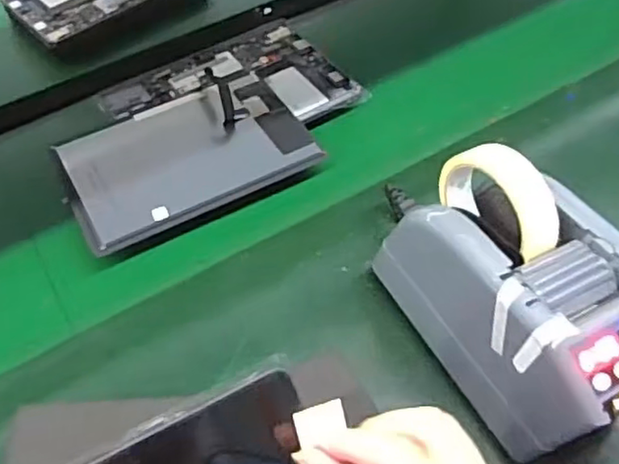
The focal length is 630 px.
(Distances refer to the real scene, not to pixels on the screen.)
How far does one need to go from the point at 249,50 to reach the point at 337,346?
389mm

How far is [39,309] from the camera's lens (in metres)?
0.570

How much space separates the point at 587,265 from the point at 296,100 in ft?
1.171

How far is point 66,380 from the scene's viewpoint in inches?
20.34

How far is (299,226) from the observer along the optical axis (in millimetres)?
616

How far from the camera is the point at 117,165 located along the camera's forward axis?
0.627 meters

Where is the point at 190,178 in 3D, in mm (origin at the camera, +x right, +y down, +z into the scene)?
(-120, -53, 619)

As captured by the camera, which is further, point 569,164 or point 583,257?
point 569,164

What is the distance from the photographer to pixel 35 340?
21.68 inches

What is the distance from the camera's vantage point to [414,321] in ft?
1.789

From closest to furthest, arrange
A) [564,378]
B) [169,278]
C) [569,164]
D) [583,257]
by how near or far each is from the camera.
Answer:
[564,378], [583,257], [169,278], [569,164]

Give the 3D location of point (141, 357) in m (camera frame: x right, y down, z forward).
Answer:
(-0.147, 0.109, 0.543)

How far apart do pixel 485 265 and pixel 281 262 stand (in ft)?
0.695

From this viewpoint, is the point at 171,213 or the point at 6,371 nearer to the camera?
the point at 6,371

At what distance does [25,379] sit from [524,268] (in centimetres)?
40.3

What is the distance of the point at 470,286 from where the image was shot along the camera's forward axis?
454 mm

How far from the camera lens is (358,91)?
0.720 m

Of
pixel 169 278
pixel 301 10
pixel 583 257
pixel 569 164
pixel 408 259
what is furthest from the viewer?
pixel 301 10

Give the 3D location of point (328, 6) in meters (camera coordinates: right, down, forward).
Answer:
(0.024, -0.311, 0.866)

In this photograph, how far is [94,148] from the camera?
0.639 metres

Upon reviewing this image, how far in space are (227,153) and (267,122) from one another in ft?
0.202

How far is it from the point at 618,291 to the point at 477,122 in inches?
12.46

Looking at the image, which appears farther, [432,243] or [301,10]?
[301,10]
